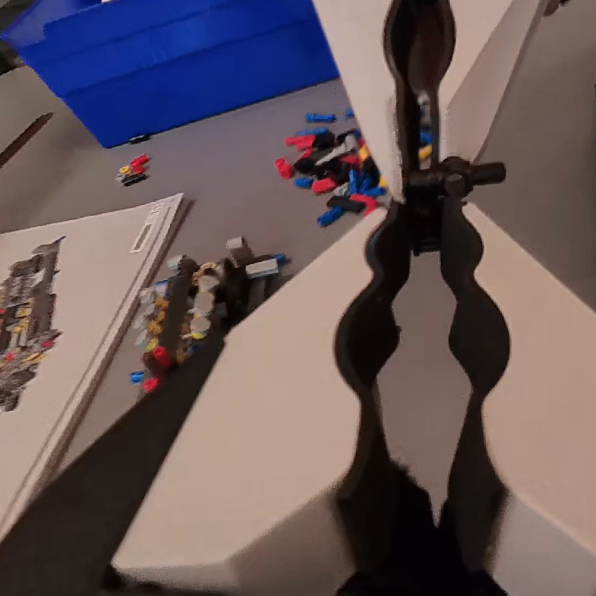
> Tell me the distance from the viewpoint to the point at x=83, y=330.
364 millimetres
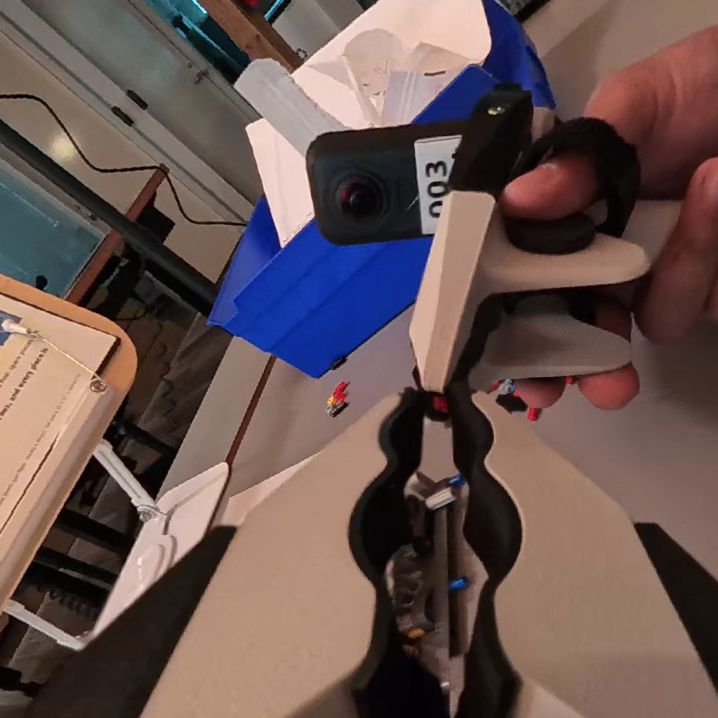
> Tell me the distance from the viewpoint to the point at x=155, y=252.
877 millimetres
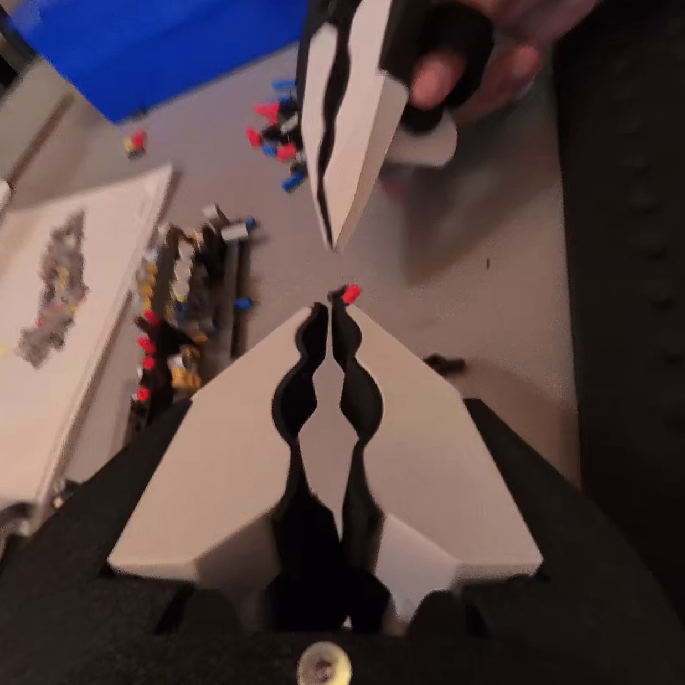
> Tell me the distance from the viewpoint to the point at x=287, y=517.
71 millimetres
